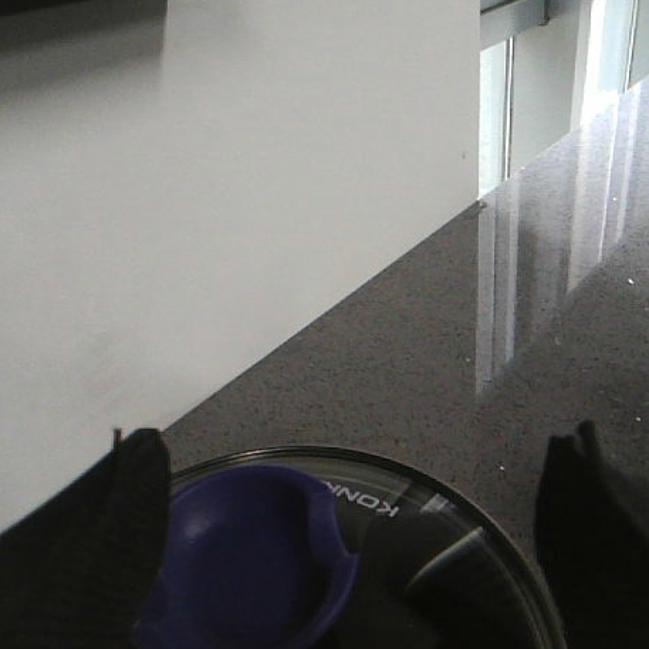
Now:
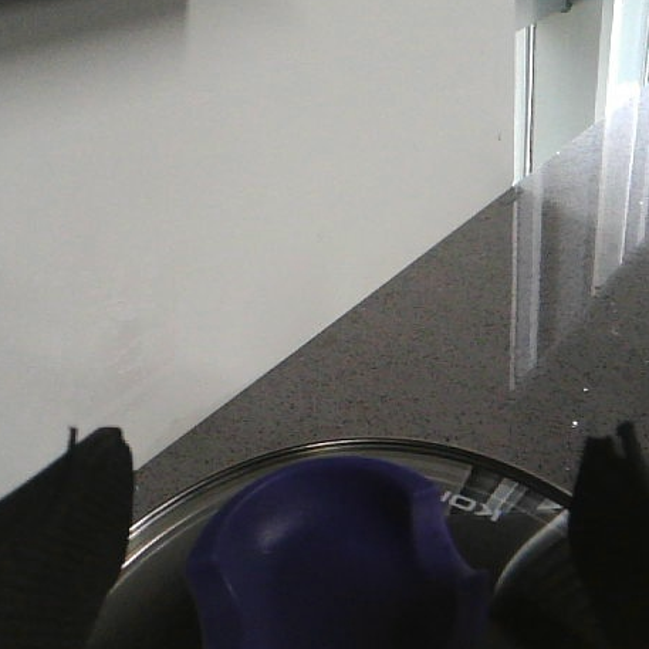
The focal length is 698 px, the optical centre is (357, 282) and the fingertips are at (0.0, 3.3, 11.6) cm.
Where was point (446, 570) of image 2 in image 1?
[330, 555]
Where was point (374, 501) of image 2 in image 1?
[282, 501]
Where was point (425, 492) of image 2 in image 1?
[321, 494]
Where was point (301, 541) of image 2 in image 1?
[220, 534]
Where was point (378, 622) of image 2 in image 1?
[273, 595]
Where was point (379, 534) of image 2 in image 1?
[283, 528]
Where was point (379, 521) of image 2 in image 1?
[284, 517]
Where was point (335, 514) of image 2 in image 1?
[250, 512]
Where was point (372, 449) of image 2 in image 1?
[302, 456]
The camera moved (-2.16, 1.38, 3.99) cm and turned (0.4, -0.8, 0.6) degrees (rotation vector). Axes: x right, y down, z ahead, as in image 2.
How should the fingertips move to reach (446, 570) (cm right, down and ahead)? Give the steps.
In image 1: (330, 555)
Lens distortion: small
With the camera's turn undone = (330, 555) rotated by (-0.4, 0.8, -0.6) degrees = (343, 561)
Disparity in x = 343 - 446 = -103 px
Pixels from centre = 343 - 357 = -14 px
Depth = (focal length * move right - pixels from centre * move ahead) / disparity = (698 * (-2.16) - (-14) * 3.99) / (-103) = (-1507.68 - (-55.86)) / (-103) = -1451.82 / (-103) = 14.1 cm
Right of the camera = (x - centre x) * depth / focal length = (446 - 357) * 14.1 / 698 = 1.8 cm
Down from the camera = (y - centre y) * depth / focal length = (570 - 282) * 14.1 / 698 = 5.8 cm
From the fingertips = (right, down, depth) - fingertips = (1.8, 5.8, 14.1) - (0.0, 3.3, 11.6) = (1.8, 2.5, 2.5) cm
Would the fingertips close on that exact spot? no
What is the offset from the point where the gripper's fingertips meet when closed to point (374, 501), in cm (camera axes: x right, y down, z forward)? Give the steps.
In image 1: (282, 501)
Lens distortion: small
With the camera's turn undone = (282, 501) rotated by (-0.4, 0.8, -0.6) degrees = (294, 507)
Disparity in x = 294 - 374 = -80 px
Pixels from centre = 294 - 357 = -63 px
Depth = (focal length * move right - pixels from centre * move ahead) / disparity = (698 * (-2.16) - (-63) * 3.99) / (-80) = (-1507.68 - (-251.37)) / (-80) = -1256.31 / (-80) = 15.7 cm
Right of the camera = (x - centre x) * depth / focal length = (374 - 357) * 15.7 / 698 = 0.4 cm
Down from the camera = (y - centre y) * depth / focal length = (501 - 282) * 15.7 / 698 = 4.9 cm
From the fingertips = (right, down, depth) - fingertips = (0.4, 4.9, 15.7) - (0.0, 3.3, 11.6) = (0.4, 1.6, 4.1) cm
Would the fingertips close on that exact spot? no
